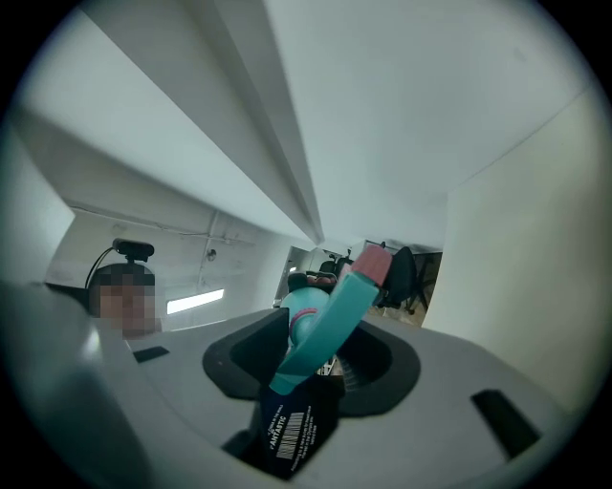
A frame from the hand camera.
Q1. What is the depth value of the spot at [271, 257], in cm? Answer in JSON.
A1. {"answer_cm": 350.8}

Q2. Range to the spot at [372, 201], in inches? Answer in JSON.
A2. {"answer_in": 28.4}

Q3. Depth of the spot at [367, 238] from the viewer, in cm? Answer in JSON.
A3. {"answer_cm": 159.6}

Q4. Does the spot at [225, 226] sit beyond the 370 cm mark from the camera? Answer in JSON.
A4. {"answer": false}

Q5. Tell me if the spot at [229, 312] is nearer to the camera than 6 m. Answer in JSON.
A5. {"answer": true}

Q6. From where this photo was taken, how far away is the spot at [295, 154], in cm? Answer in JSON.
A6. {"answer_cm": 52.3}

